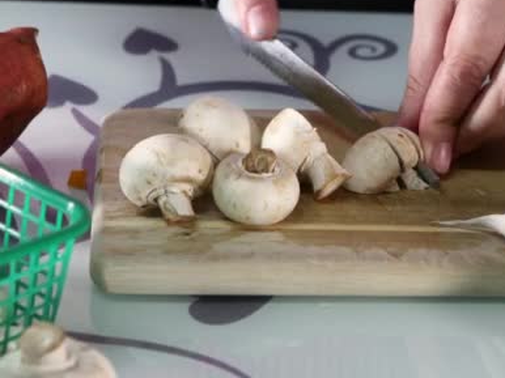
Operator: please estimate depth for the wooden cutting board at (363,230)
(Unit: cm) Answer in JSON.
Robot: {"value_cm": 73.6}
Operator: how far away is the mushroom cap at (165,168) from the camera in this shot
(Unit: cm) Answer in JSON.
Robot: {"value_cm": 72.4}
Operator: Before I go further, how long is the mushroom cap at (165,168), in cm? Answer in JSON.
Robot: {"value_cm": 3.9}
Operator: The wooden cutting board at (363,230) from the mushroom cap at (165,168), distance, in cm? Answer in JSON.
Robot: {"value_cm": 8.5}
